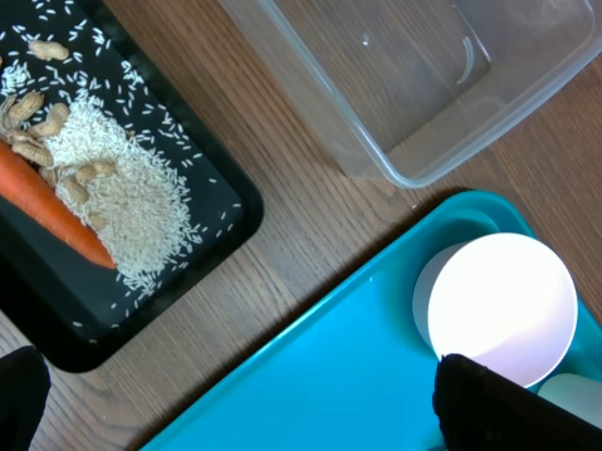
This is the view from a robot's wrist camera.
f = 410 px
Q1. Would the left arm have the shorter reach to the cup, if arms stood at the photo's left and right edges?
A1. No.

Q2. Pushing the cup from its left side in the image, would it travel toward the middle or the edge of the photo?
A2. The edge.

Q3. Pushed sideways the long way to the frame's border, which border does the black tray at (53, 292) hit, left or right?
A3. Right.

